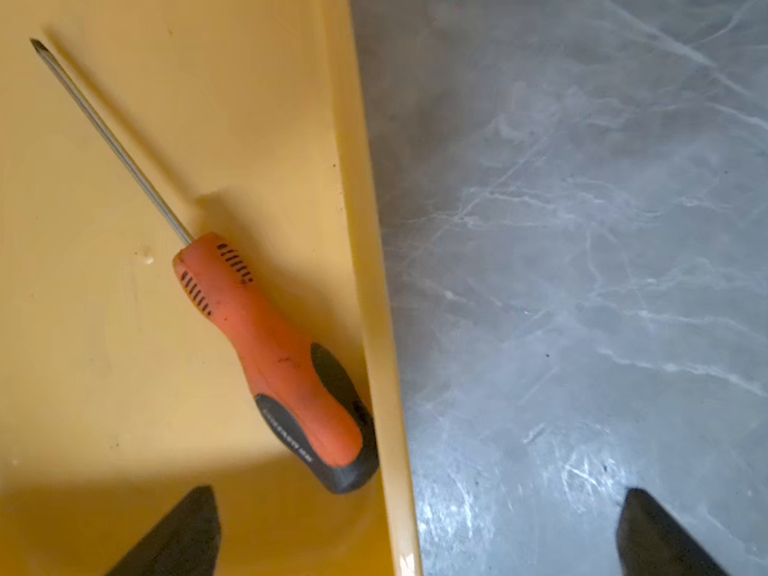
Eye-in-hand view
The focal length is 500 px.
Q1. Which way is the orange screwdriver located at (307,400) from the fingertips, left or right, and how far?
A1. Roughly 29 mm to the left for the orange screwdriver located at (307,400).

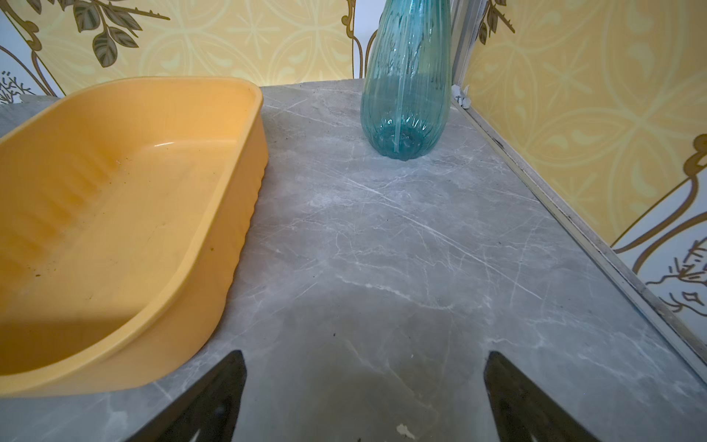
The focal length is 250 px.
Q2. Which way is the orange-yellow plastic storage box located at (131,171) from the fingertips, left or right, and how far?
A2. Roughly 224 mm to the left for the orange-yellow plastic storage box located at (131,171).

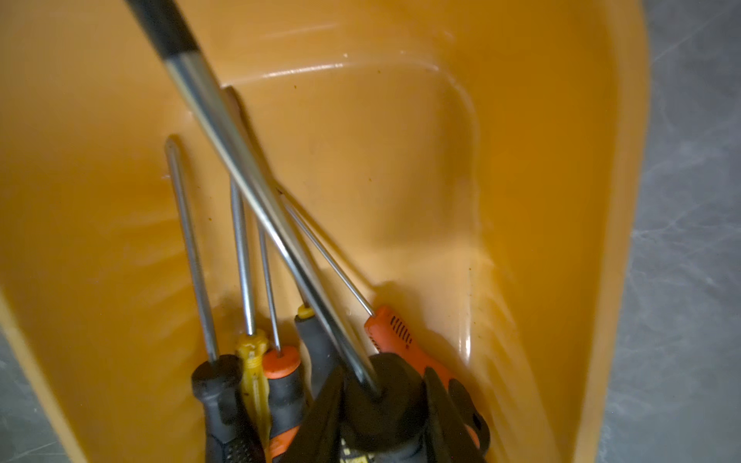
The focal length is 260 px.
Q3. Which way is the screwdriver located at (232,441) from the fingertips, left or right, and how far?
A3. Roughly 68 mm to the left for the screwdriver located at (232,441).

